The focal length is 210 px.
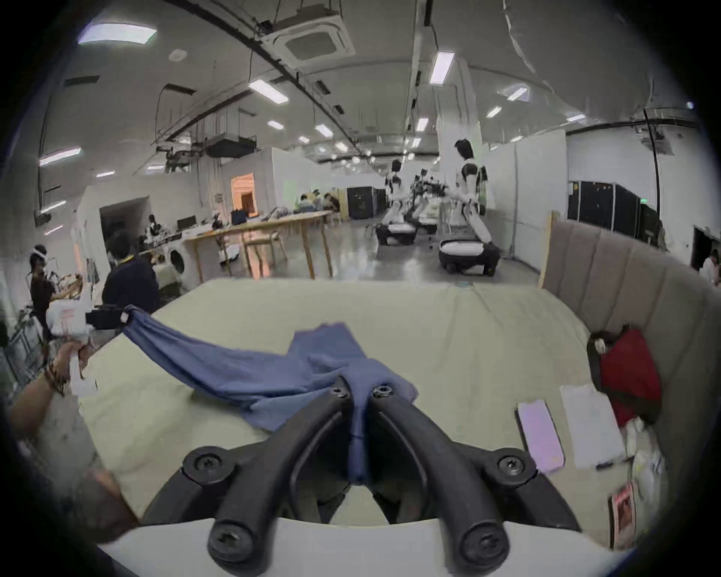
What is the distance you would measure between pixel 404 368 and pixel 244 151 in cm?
801.4

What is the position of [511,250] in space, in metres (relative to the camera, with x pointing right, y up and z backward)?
(2.260, 0.570, -2.647)

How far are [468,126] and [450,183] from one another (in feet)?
5.766

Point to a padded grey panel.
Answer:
(624, 273)

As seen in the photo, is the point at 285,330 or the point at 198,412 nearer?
the point at 198,412

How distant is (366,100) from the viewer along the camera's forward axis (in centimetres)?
588.6

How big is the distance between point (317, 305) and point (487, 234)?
2141 mm

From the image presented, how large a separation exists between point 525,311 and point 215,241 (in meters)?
3.340

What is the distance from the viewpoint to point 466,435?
0.955ft

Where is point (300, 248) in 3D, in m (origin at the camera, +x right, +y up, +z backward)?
(-1.222, 0.818, -4.209)

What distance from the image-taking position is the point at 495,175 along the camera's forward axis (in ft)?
8.952

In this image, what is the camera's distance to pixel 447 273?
7.596ft

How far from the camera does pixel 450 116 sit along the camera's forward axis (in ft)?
13.273

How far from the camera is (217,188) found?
6.128m

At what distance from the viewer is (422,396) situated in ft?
1.295

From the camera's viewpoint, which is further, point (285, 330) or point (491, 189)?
point (491, 189)

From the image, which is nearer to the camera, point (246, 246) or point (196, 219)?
point (246, 246)

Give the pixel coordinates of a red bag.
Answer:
(628, 371)

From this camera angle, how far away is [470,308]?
0.710 meters
